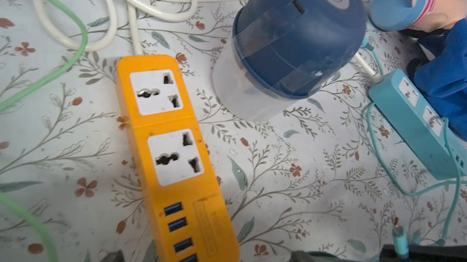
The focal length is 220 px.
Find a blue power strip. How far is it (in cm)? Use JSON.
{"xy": [404, 107], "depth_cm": 29.3}
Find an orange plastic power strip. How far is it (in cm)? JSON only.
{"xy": [195, 237], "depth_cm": 14.1}
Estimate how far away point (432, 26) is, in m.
0.37
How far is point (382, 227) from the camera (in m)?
0.24
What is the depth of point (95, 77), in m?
0.18
